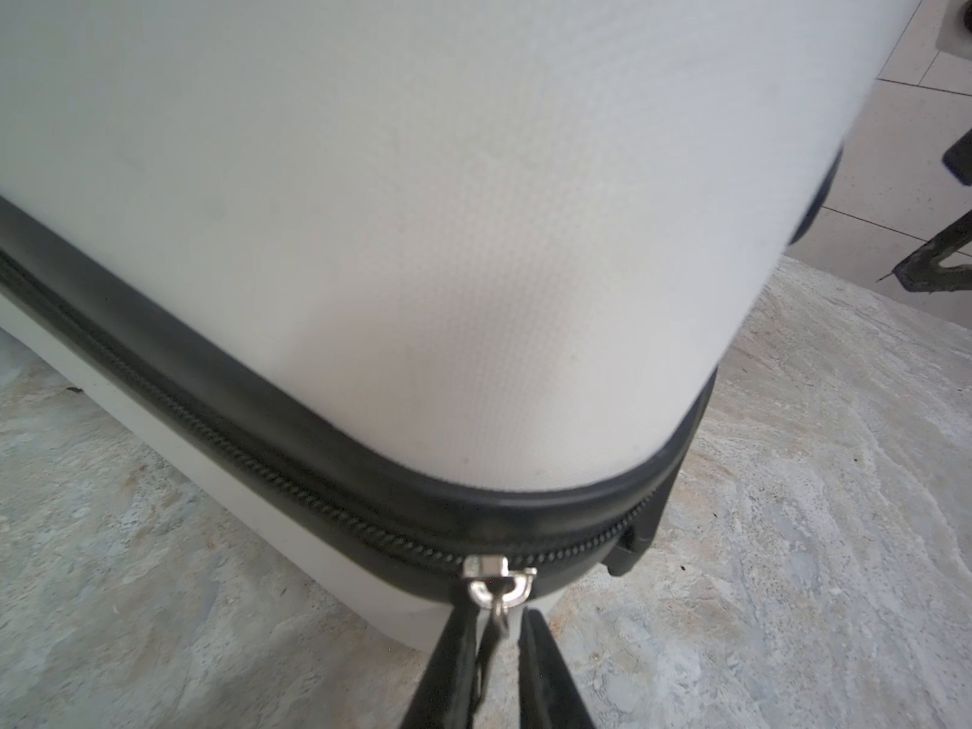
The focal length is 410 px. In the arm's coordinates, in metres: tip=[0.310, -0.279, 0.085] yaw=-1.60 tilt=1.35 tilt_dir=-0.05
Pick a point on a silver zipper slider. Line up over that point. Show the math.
Silver zipper slider: pixel (493, 571)
Going straight down, the gripper lands at: (492, 622)
Error right in the picture ≈ -0.001 m
Error up in the picture ≈ 0.003 m
Picture right, in the arm's axes = (cos(yaw), sin(yaw)) = (cos(-1.60), sin(-1.60)) = (-0.029, -1.000)
Picture up, in the arm's axes = (-sin(yaw), cos(yaw)) = (1.000, -0.029)
Move = error right × picture right + error up × picture up = -0.001 × (-0.029, -1.000) + 0.003 × (1.000, -0.029) = (0.003, 0.001) m
Goal = tip + move = (0.310, -0.279) + (0.003, 0.001) = (0.313, -0.278) m
Length of the move = √(0.003² + 0.001²) = 0.003 m
Lined up before the move (within 0.02 m)? 0.003 < 0.02, so yes
